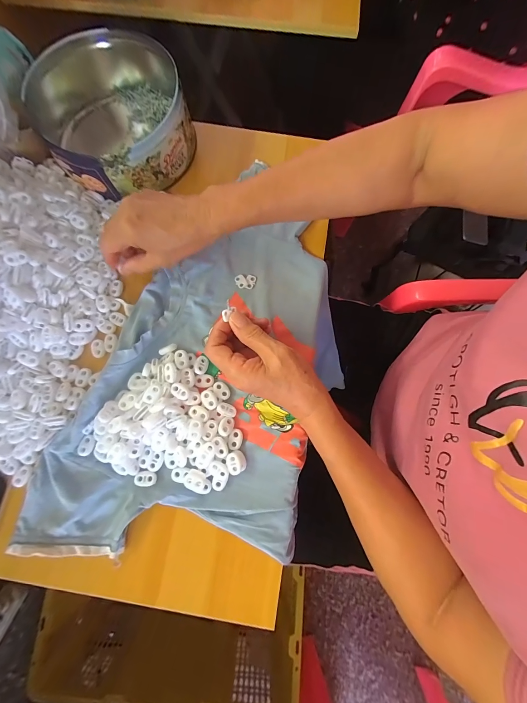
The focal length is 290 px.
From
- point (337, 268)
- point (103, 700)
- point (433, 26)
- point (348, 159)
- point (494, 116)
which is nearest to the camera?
point (494, 116)

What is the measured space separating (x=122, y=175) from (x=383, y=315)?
0.432 metres

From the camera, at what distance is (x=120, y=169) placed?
0.339 m

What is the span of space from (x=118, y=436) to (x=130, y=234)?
0.208 m

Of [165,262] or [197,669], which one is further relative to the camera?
[197,669]

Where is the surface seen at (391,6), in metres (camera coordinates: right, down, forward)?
(0.267, -0.721, 0.600)

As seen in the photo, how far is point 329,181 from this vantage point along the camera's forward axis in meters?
0.288

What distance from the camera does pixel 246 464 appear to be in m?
0.314

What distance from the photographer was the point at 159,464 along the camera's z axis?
0.312 metres

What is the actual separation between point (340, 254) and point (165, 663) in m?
1.053

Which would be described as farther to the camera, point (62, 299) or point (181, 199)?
point (62, 299)

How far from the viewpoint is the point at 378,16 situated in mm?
608

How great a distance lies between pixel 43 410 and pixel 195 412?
0.544ft

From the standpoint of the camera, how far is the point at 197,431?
0.306 meters

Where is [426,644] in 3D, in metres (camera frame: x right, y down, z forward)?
(0.137, 0.248, 0.243)

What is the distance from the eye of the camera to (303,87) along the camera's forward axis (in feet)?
2.308

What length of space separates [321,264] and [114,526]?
375mm

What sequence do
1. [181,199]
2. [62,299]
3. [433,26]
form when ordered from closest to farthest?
[181,199] → [62,299] → [433,26]

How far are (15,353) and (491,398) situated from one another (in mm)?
452

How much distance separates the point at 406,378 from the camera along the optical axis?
366 mm

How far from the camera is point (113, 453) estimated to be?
0.296m

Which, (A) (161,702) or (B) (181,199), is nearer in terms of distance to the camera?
(B) (181,199)

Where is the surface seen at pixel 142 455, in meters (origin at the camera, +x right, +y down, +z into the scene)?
(-0.130, 0.111, 0.309)
